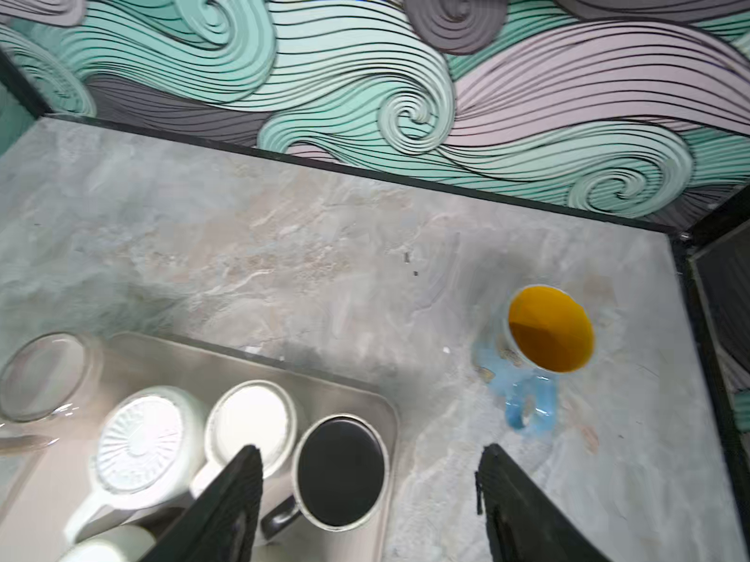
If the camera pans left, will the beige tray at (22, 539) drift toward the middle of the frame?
yes
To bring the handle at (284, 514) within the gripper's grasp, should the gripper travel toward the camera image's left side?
yes
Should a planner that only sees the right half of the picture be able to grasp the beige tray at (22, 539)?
no
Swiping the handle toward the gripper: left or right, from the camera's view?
right
